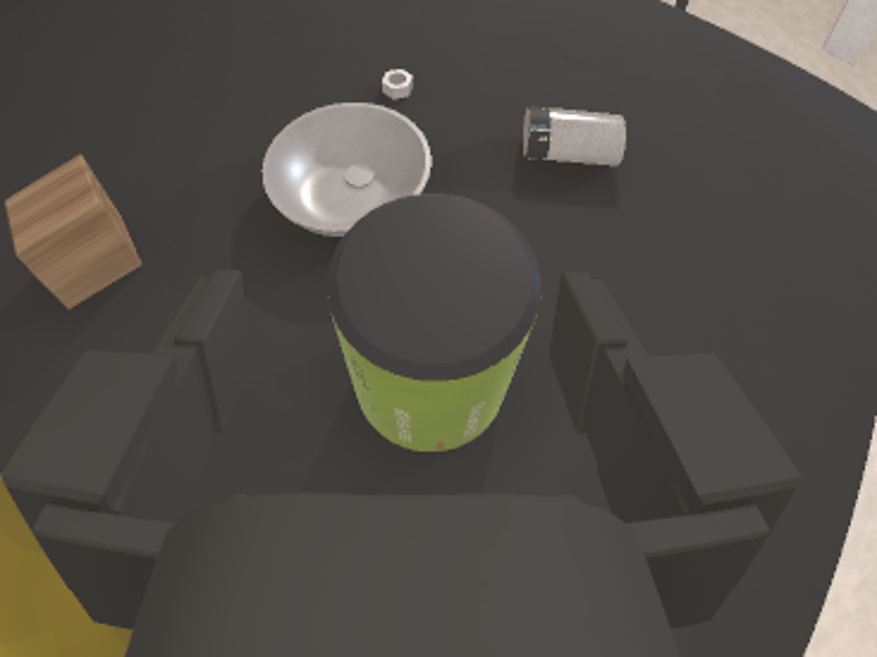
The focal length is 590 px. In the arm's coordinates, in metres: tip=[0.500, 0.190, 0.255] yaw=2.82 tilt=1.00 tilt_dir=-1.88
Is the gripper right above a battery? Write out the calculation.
Battery: at (574, 137)
Where the gripper would land if lowered vertically: (411, 459)
Error right in the picture ≈ 0.101 m
Error up in the picture ≈ 0.180 m
Picture right, in the arm's axes = (cos(yaw), sin(yaw)) = (cos(2.82), sin(2.82)) = (-0.949, 0.316)
Picture up, in the arm's axes = (-sin(yaw), cos(yaw)) = (-0.316, -0.949)
Move = error right × picture right + error up × picture up = 0.101 × (-0.949, 0.316) + 0.180 × (-0.316, -0.949) = (-0.153, -0.139) m
Goal = tip + move = (0.500, 0.190) + (-0.153, -0.139) = (0.347, 0.051) m
Length of the move = √((-0.153)² + (-0.139)²) = 0.207 m
Lined up (within 0.02 m)? 0.207 ≥ 0.02, so no
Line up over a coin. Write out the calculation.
Coin: at (359, 175)
Where the gripper would land if lowered vertically: (411, 459)
Error right in the picture ≈ -0.030 m
Error up in the picture ≈ 0.169 m
Picture right, in the arm's axes = (cos(yaw), sin(yaw)) = (cos(2.82), sin(2.82)) = (-0.949, 0.316)
Picture up, in the arm's axes = (-sin(yaw), cos(yaw)) = (-0.316, -0.949)
Move = error right × picture right + error up × picture up = -0.030 × (-0.949, 0.316) + 0.169 × (-0.316, -0.949) = (-0.025, -0.170) m
Goal = tip + move = (0.500, 0.190) + (-0.025, -0.170) = (0.475, 0.020) m
Length of the move = √((-0.025)² + (-0.170)²) = 0.172 m
Lined up before moving (within 0.02 m)? 0.172 ≥ 0.02, so no
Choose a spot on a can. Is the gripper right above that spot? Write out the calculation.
Can: at (433, 316)
Where the gripper would land if lowered vertically: (411, 459)
Error right in the picture ≈ 0.009 m
Error up in the picture ≈ 0.023 m
Picture right, in the arm's axes = (cos(yaw), sin(yaw)) = (cos(2.82), sin(2.82)) = (-0.949, 0.316)
Picture up, in the arm's axes = (-sin(yaw), cos(yaw)) = (-0.316, -0.949)
Move = error right × picture right + error up × picture up = 0.009 × (-0.949, 0.316) + 0.023 × (-0.316, -0.949) = (-0.016, -0.019) m
Goal = tip + move = (0.500, 0.190) + (-0.016, -0.019) = (0.484, 0.171) m
Length of the move = √((-0.016)² + (-0.019)²) = 0.025 m
Lined up (within 0.02 m)? 0.025 ≥ 0.02, so no
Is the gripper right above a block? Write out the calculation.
Block: at (70, 232)
Where the gripper would land if lowered vertically: (411, 459)
Error right in the picture ≈ -0.179 m
Error up in the picture ≈ 0.097 m
Picture right, in the arm's axes = (cos(yaw), sin(yaw)) = (cos(2.82), sin(2.82)) = (-0.949, 0.316)
Picture up, in the arm's axes = (-sin(yaw), cos(yaw)) = (-0.316, -0.949)
Move = error right × picture right + error up × picture up = -0.179 × (-0.949, 0.316) + 0.097 × (-0.316, -0.949) = (0.139, -0.149) m
Goal = tip + move = (0.500, 0.190) + (0.139, -0.149) = (0.639, 0.041) m
Length of the move = √(0.139² + (-0.149)²) = 0.204 m
Lined up (within 0.02 m)? 0.204 ≥ 0.02, so no
